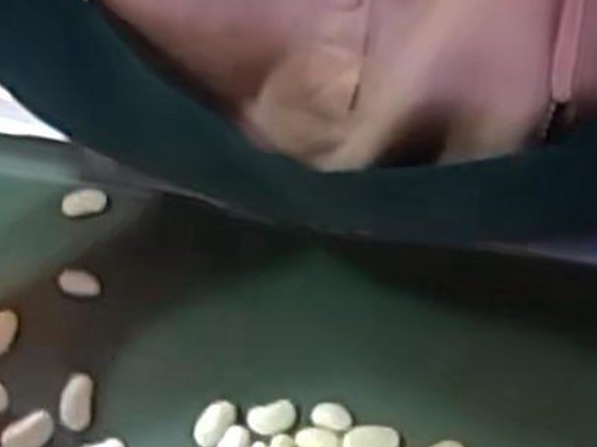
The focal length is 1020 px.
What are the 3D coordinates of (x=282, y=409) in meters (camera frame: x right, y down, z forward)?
(-0.007, 0.085, 0.475)

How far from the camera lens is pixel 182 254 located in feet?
1.728

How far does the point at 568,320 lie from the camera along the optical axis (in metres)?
0.524

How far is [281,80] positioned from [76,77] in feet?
0.217

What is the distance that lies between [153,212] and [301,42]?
0.257 meters

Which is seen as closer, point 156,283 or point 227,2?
point 227,2

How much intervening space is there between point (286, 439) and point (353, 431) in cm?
3.0

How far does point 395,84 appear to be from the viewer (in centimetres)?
27.2

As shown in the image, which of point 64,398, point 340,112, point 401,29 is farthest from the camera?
point 64,398

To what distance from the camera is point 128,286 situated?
514 mm

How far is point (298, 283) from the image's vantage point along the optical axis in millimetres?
531

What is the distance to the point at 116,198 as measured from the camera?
52.9 centimetres

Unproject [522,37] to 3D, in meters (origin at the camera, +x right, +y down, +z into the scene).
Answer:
(0.054, -0.045, 0.239)

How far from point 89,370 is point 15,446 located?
0.045 meters

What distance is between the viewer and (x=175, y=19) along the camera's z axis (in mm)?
282

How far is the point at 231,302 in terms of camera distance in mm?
523

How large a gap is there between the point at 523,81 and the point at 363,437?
0.827 feet

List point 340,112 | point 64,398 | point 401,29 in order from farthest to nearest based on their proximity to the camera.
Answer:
point 64,398, point 340,112, point 401,29

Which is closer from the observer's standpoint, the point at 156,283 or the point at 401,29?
the point at 401,29

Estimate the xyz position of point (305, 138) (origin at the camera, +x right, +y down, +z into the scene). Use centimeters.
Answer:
(0.2, -2.5, 30.1)

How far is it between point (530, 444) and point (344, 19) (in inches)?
10.93

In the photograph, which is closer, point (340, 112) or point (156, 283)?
point (340, 112)

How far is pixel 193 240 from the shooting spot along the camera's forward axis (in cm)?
52.9
